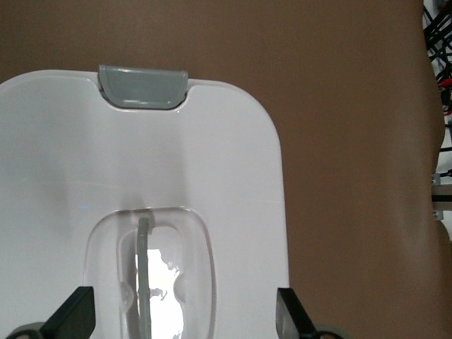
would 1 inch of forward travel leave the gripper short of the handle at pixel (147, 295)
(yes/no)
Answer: Yes.
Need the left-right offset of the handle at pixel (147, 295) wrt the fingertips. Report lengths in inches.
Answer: Left 1.2 inches.
